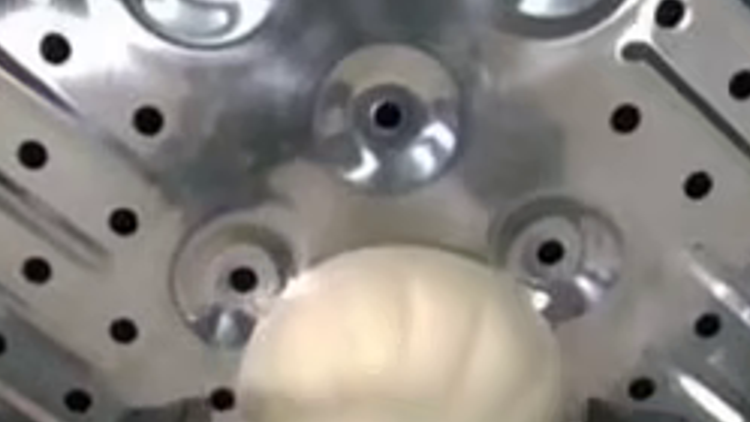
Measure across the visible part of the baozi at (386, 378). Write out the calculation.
Real span ~ 7.8 cm
Endpoints: (240, 376), (565, 381)
Span in pixels = sqrt((565 - 240)**2 + (381 - 376)**2) = 325 px
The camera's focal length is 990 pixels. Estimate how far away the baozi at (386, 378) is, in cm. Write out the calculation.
Depth = focal length * real span / span in pixels = 990 * 7.8 / 325 = 23.8 cm
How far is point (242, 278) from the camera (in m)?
0.234
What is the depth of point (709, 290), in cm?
23.6
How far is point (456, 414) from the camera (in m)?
0.228
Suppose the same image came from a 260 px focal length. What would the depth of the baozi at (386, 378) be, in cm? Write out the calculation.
Depth = focal length * real span / span in pixels = 260 * 7.8 / 325 = 6.2 cm
